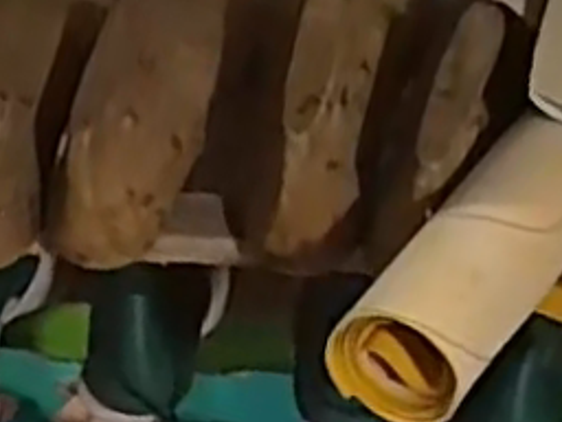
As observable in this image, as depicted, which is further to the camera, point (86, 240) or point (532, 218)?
point (86, 240)

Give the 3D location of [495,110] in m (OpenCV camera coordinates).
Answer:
(0.090, -0.042, 0.561)

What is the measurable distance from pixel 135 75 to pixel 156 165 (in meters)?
0.042

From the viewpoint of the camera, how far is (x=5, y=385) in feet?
3.633

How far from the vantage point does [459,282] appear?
455 mm

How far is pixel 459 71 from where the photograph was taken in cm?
55.3

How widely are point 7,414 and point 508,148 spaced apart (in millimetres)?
695

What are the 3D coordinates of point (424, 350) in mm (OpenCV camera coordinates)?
(49, 48, 449)

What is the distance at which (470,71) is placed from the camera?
55.4 cm

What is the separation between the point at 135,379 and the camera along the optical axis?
67.7 cm

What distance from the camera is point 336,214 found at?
56.3 cm

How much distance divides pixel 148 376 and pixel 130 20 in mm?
194

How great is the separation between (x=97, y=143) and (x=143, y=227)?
0.163 feet

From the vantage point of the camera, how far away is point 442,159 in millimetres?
521

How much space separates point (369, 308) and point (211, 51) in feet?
0.808

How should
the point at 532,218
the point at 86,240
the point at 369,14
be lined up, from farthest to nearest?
the point at 369,14 > the point at 86,240 > the point at 532,218

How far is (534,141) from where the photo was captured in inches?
20.36

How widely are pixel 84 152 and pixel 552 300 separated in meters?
0.199

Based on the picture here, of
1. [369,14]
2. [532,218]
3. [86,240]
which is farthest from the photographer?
[369,14]

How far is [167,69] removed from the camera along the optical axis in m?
0.613

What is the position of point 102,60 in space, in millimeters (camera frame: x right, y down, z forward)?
(-79, -67, 571)
